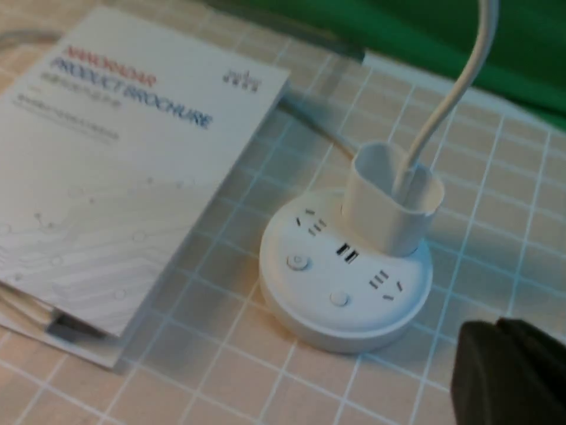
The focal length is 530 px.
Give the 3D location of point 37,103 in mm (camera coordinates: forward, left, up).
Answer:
(455, 207, 92)

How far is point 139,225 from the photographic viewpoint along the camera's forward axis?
1.306ft

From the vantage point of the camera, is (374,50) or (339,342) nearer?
(339,342)

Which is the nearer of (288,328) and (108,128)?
(288,328)

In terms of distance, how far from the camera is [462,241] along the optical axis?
46.0 centimetres

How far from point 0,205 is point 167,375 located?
0.175 meters

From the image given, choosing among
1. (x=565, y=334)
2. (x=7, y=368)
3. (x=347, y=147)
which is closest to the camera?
(x=7, y=368)

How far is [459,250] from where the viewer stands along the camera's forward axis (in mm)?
455

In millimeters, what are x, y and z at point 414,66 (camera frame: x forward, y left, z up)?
(577, -141, 157)

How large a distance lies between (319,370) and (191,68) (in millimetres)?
290

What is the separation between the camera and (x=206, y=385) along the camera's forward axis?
14.73 inches

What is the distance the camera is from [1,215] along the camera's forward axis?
391 millimetres

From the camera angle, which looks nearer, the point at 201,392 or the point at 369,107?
the point at 201,392

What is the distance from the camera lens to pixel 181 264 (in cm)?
42.5

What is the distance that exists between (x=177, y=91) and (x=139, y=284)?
0.188m

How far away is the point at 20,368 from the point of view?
0.370 meters

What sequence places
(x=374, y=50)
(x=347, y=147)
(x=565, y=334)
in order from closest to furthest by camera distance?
1. (x=565, y=334)
2. (x=347, y=147)
3. (x=374, y=50)

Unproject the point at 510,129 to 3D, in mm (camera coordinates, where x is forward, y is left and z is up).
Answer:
(539, -230, 83)

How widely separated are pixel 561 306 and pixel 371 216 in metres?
0.182

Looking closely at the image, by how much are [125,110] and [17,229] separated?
0.135 metres

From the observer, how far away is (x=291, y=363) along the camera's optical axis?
0.388 metres

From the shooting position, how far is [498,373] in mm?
95

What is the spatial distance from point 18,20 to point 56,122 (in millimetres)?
204
